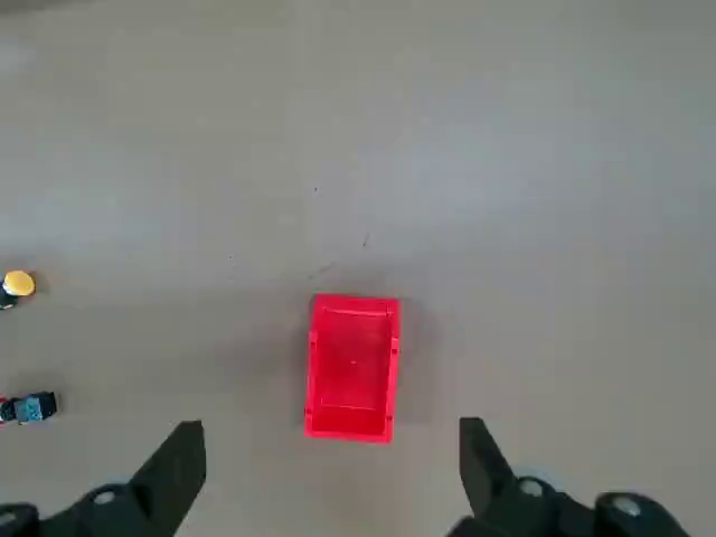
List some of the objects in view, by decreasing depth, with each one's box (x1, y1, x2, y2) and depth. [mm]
- blue and black toy figure: [0, 392, 57, 424]; 625 mm
- red plastic tray: [304, 294, 399, 443]; 605 mm
- toy figure with yellow hat: [0, 271, 35, 310]; 593 mm

